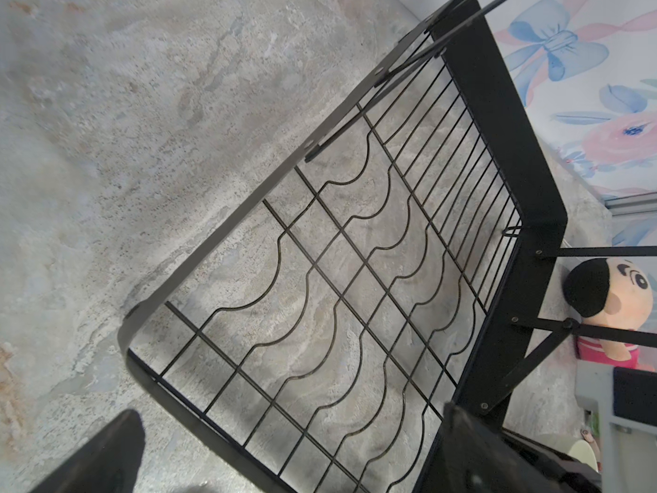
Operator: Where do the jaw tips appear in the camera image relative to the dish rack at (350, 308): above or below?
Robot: The jaw tips appear below the dish rack at (350, 308) in the camera image.
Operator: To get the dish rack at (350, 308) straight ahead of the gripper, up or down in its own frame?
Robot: In the tool frame, the vertical direction toward the dish rack at (350, 308) is down.
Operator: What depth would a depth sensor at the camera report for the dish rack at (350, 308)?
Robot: The dish rack at (350, 308) sits about 27.8 cm away.
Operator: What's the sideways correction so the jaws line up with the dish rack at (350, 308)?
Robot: That's 4.9 cm to the right.
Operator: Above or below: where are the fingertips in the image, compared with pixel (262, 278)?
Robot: In the image, the fingertips are below pixel (262, 278).
